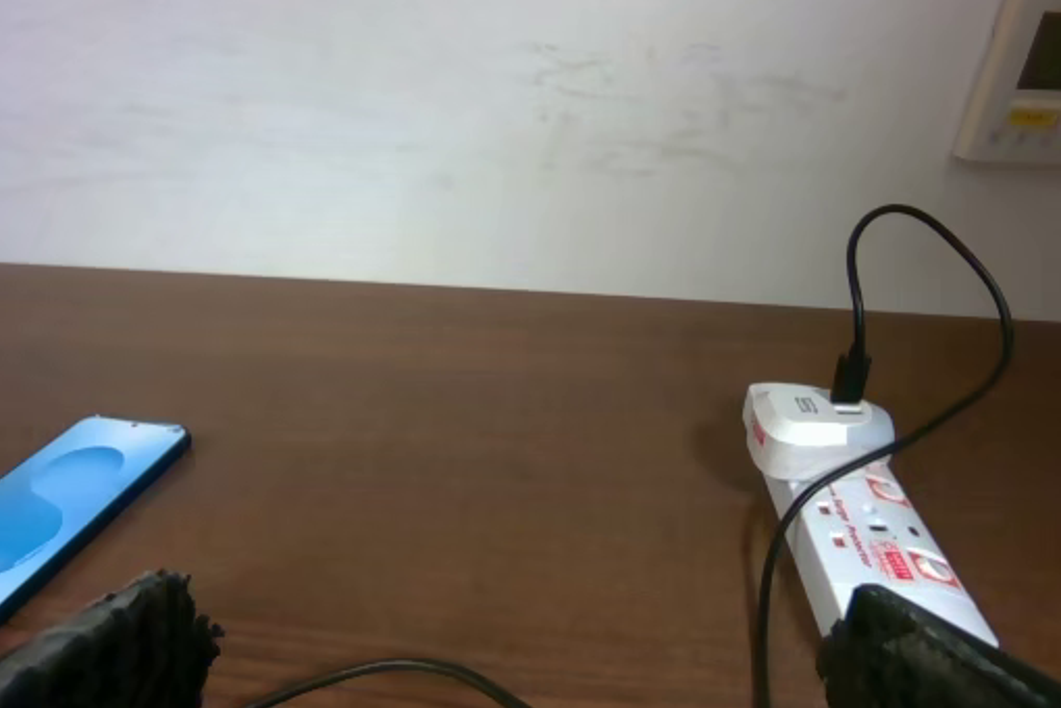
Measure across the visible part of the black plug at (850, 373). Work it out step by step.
True size ≈ 3.1 cm
Endpoints: (844, 403), (857, 346)
Apparent size = sqrt((857 - 844)^2 + (403 - 346)^2) = 58 px
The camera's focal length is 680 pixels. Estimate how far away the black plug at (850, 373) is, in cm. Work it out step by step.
Depth = focal length * true size / apparent size = 680 * 3.1 / 58 = 36.3 cm
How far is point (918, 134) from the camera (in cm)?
55.0
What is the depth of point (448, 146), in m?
0.575
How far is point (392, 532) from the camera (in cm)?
34.7
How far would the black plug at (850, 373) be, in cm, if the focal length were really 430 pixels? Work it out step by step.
Depth = focal length * true size / apparent size = 430 * 3.1 / 58 = 23.0 cm
